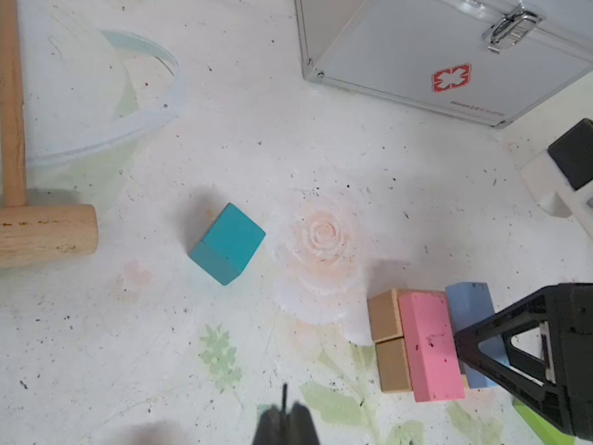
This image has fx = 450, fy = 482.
Counting pixel rows from the top of the image, which of the teal wooden cube at (220, 253) or the pink brick at (437, 380) has the lower row index?
the teal wooden cube

Drawing a vertical line through the teal wooden cube at (220, 253), how many of the pink brick at (437, 380) and the teal wooden cube at (220, 253) lie strictly to its left in the picture: none or one?
none

Using screen coordinates where y increases downward, is the dy needed to move a cursor from the pink brick at (437, 380) to the teal wooden cube at (220, 253) negative or positive?
negative

Sweeping your eyes across this photo in one direction, from which side, left or right, should you start so that the teal wooden cube at (220, 253) is seen before the pink brick at (437, 380)?
left

